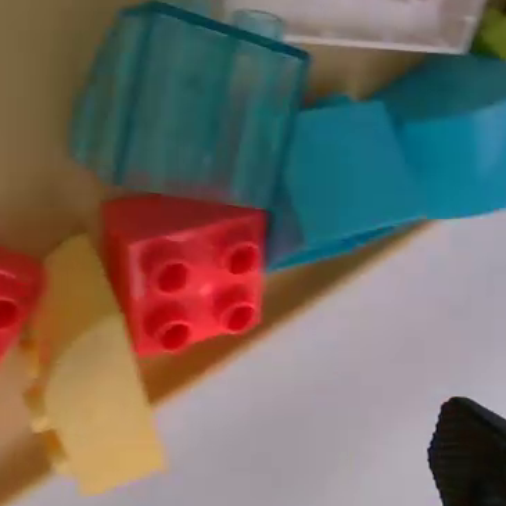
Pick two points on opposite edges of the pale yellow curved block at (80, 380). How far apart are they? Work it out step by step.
Actual size ≈ 5.4 cm
Endpoints: (46, 270), (114, 487)
Apparent size = √((114 − 46)² + (487 − 270)²) = 227 px
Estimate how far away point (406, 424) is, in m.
0.230
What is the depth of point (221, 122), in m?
0.104
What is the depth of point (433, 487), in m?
0.269
